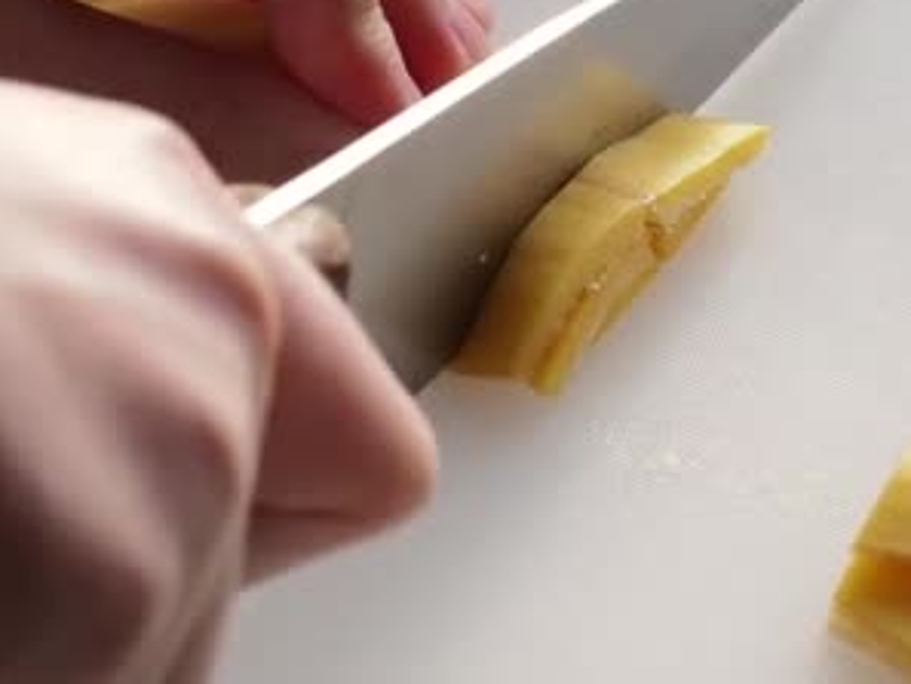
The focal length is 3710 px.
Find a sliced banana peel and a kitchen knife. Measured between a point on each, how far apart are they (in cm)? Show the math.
Sliced banana peel: at (602, 246), depth ≈ 52.3 cm
Kitchen knife: at (538, 130), depth ≈ 52.1 cm
Difference in the image plane ≈ 1.9 cm
Depth difference = 52.3 − 52.1 = 0.2 cm
Distance = √(difference in the image plane² + depth difference²) = √(1.9² + 0.2²) = 1.9 cm
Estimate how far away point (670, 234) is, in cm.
53.7
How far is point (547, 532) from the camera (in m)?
0.515
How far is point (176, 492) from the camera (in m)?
0.338
